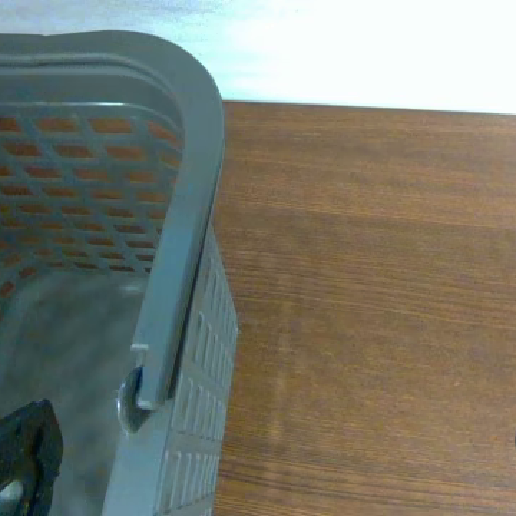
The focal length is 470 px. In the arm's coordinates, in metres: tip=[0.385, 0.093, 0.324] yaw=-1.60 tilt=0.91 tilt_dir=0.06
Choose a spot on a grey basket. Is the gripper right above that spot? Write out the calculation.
Grey basket: pixel (27, 145)
Spot straight below the gripper: (332, 471)
Error right in the image ≈ -0.207 m
Error up in the image ≈ 0.206 m
Image right, in the arm's axes = (cos(yaw), sin(yaw)) = (cos(-1.60), sin(-1.60)) = (-0.029, -1.000)
Image up, in the arm's axes = (-sin(yaw), cos(yaw)) = (1.000, -0.029)
Move = error right × image right + error up × image up = -0.207 × (-0.029, -1.000) + 0.206 × (1.000, -0.029) = (0.212, 0.201) m
Goal = tip + move = (0.385, 0.093) + (0.212, 0.201) = (0.597, 0.294) m
Distance to move = √(0.212² + 0.201²) = 0.292 m
Lined up (within 0.02 m)? 0.292 ≥ 0.02, so no
